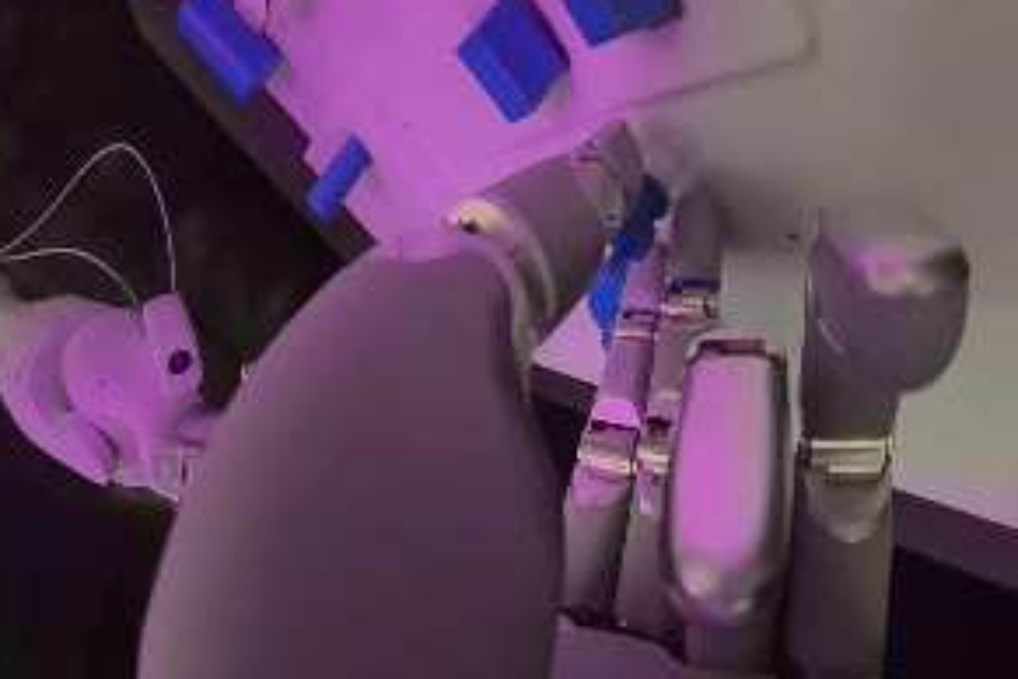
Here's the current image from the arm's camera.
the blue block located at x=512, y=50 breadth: 1.9 centimeters.
